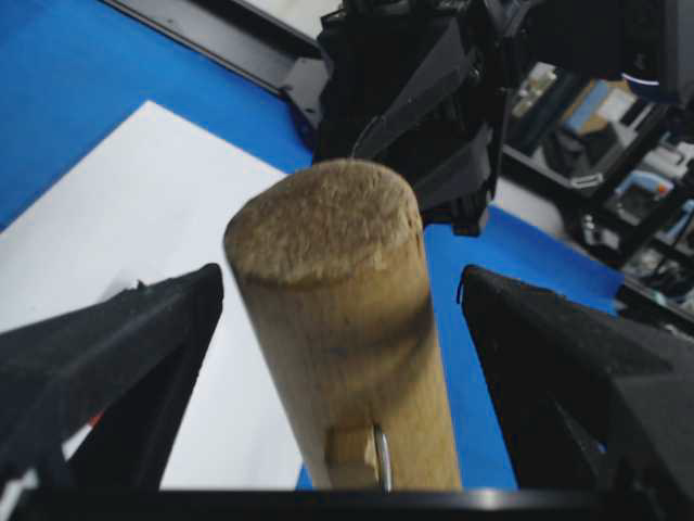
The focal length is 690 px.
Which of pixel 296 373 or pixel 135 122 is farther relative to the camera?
pixel 135 122

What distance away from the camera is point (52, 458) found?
0.09 metres

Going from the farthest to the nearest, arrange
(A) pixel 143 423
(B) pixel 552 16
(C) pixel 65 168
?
(C) pixel 65 168 > (B) pixel 552 16 > (A) pixel 143 423

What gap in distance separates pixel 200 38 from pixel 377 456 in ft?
2.14

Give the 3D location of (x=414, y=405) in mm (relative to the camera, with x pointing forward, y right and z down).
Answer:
(162, 19, 35)

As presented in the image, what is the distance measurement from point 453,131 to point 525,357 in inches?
7.65

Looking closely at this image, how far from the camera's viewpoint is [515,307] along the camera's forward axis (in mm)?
127

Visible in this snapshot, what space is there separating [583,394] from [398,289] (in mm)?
50

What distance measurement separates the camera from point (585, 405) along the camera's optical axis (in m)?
0.10

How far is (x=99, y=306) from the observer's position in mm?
126

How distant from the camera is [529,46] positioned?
333 mm

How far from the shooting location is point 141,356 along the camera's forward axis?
0.12 meters

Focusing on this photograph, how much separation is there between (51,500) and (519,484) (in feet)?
0.27

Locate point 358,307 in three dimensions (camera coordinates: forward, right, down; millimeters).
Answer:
(137, 4, 10)

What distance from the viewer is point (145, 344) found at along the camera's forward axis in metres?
0.12

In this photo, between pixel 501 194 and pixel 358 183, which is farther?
pixel 501 194

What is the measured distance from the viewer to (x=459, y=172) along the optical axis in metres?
0.29

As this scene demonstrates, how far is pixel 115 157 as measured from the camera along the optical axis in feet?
1.71

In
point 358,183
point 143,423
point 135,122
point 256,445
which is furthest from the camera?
point 135,122

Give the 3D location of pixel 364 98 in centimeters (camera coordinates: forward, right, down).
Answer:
(26.3, 1.1, -6.0)

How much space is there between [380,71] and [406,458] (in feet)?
0.52

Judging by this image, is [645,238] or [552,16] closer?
[552,16]

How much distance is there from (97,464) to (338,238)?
0.204ft
